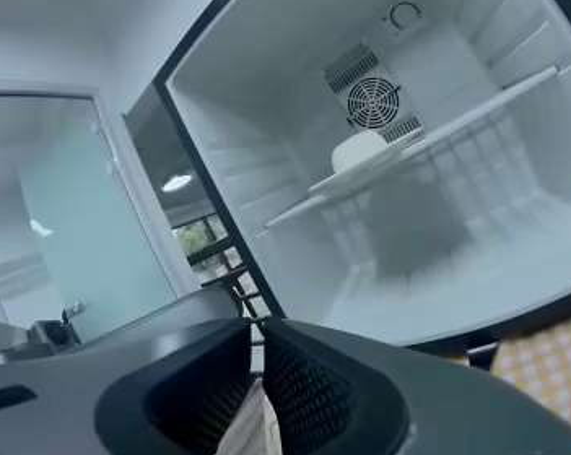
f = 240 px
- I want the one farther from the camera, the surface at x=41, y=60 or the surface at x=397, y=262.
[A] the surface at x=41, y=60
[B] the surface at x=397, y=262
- A
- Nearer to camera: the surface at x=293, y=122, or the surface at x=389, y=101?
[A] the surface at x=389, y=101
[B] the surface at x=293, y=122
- A
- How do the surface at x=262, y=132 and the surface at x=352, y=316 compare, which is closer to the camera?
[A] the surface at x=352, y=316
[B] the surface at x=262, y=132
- A
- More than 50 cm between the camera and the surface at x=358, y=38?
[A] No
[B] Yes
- A
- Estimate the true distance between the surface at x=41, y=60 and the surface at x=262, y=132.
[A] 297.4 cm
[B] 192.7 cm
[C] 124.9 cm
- B
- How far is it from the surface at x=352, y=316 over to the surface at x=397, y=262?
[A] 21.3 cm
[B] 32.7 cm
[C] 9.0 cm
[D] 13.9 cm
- D
